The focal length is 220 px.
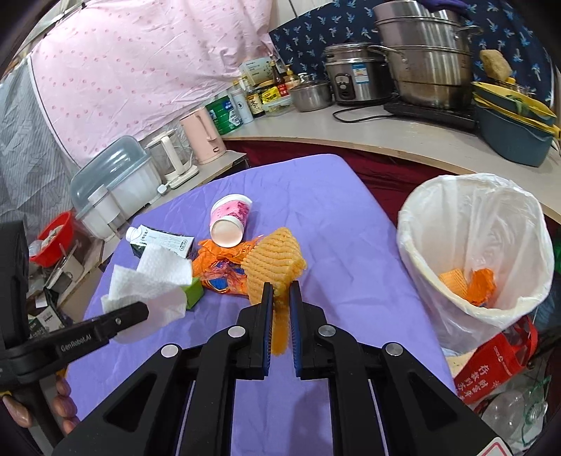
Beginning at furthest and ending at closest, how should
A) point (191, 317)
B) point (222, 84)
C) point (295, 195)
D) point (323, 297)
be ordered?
point (222, 84) > point (295, 195) > point (191, 317) > point (323, 297)

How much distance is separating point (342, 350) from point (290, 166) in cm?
48.4

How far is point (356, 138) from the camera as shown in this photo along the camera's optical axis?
1.501 ft

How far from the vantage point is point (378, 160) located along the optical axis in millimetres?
436

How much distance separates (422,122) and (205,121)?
0.777 metres

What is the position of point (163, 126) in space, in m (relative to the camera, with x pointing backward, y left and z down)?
(-0.832, 0.565, -0.523)

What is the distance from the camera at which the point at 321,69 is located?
3.048ft

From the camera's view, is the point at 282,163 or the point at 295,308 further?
the point at 282,163

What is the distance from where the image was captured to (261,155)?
81.9 centimetres

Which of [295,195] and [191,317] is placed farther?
[295,195]

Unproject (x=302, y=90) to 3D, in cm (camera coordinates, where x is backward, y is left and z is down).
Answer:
(-72.5, -8.1, -58.0)

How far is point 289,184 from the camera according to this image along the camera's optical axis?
43.7cm

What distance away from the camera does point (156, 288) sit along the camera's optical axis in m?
0.171

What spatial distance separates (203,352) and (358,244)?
0.256 meters

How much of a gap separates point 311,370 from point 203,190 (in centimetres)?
54.4

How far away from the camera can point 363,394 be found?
4.4 centimetres

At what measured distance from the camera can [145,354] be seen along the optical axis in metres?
0.234

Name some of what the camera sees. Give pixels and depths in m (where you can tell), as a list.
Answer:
- red bag [497, 361]
- pink kettle [203, 140]: 0.815 m
- white-lined trash bin [480, 253]
- rice cooker [354, 73]: 0.568 m
- curved counter [385, 133]: 0.433 m
- orange foam fruit net [274, 263]
